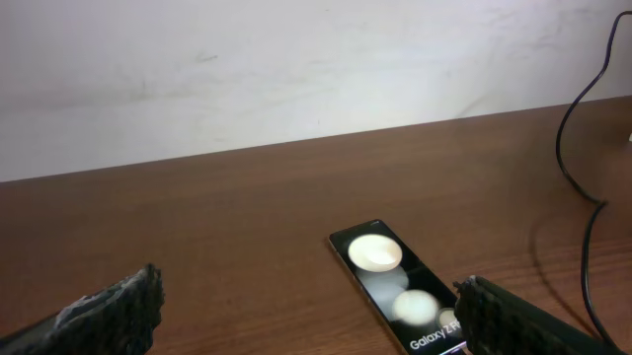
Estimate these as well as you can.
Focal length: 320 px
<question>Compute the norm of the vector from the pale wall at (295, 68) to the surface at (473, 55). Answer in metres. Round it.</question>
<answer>About 0.35m.</answer>
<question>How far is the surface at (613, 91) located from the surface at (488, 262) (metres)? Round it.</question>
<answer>~0.70m</answer>
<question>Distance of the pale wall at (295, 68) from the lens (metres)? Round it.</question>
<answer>That's 0.56m.</answer>
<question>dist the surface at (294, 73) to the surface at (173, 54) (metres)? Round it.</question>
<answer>About 0.20m.</answer>
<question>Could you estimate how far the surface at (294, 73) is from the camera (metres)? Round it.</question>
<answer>0.57m or so.</answer>
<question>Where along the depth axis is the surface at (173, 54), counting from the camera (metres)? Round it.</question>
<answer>Approximately 0.52m.</answer>
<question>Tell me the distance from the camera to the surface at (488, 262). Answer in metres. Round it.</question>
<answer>Around 0.32m.</answer>
